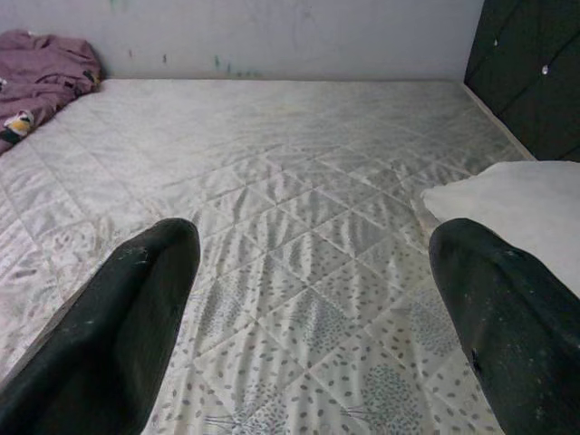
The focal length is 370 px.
**Question:** What's the distance from my viewpoint to pixel x=133, y=244 in centimetres?
**Answer:** Approx. 7.8 cm

**Question:** Please tell me the depth of pixel x=443, y=109 as seen from the camera. I need it in centimetres.
**Answer:** Approx. 101.1 cm

**Question:** Who's closer to the camera, pixel x=130, y=204 or pixel x=352, y=366?
**Answer:** Pixel x=352, y=366

